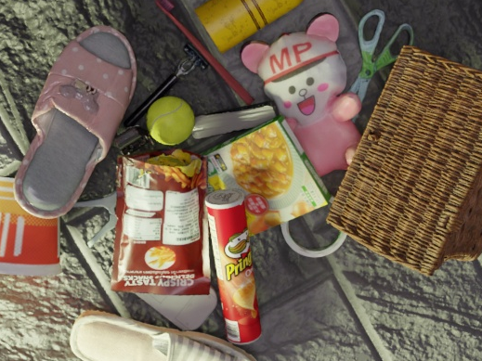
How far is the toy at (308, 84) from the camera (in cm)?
113.7
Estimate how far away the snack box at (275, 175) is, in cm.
114.1
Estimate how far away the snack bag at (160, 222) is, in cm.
114.1
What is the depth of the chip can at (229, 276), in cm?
115.7
